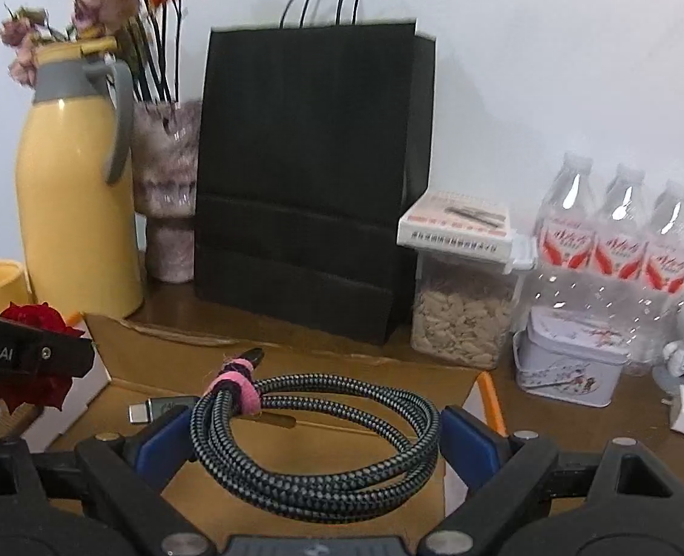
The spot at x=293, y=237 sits 478 millimetres from the camera.
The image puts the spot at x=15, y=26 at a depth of 454 millimetres.
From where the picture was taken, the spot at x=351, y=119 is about 414 millimetres away.
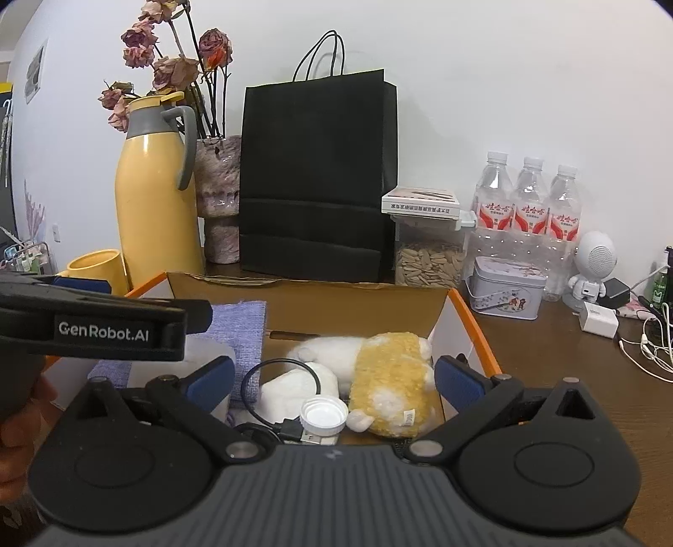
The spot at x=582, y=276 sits 408 millimetres from the camera.
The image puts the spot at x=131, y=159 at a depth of 368 millimetres.
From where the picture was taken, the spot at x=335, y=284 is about 314 millimetres away.
